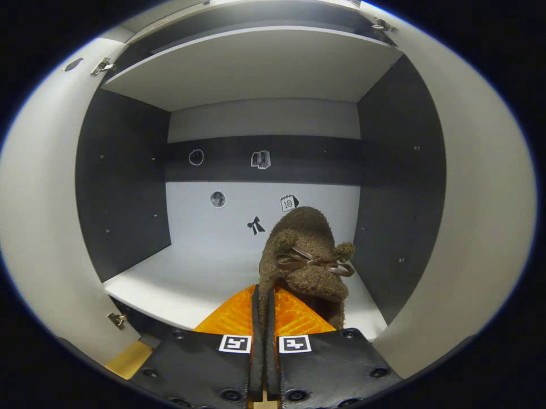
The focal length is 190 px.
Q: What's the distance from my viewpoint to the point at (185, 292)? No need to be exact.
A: The depth is 10 inches.
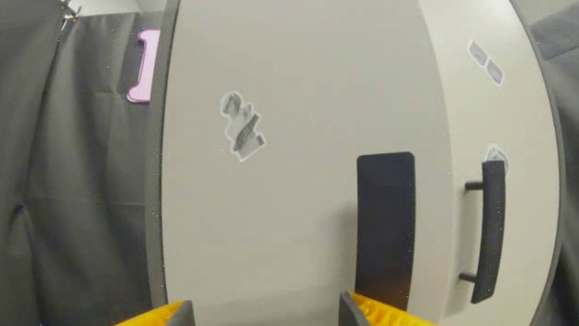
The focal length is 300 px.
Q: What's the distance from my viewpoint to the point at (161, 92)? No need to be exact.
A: The depth is 11 inches.
